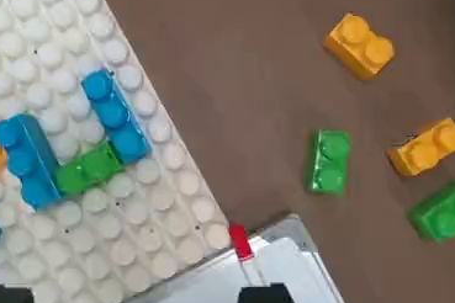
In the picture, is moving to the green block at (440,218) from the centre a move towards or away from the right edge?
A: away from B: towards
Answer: B: towards
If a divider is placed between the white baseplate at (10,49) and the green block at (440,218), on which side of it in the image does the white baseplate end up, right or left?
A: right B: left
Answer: B: left
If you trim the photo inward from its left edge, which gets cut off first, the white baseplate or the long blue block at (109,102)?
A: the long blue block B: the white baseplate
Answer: B: the white baseplate
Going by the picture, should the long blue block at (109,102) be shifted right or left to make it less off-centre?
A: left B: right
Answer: B: right
